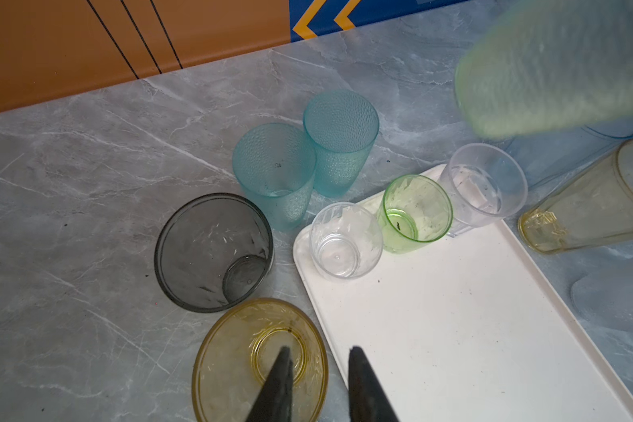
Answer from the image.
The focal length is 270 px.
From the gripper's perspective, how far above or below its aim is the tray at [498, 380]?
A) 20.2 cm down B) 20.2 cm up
A
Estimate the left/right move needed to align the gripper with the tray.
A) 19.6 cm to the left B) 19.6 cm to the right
B
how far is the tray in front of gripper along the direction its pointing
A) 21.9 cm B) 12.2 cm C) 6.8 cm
B
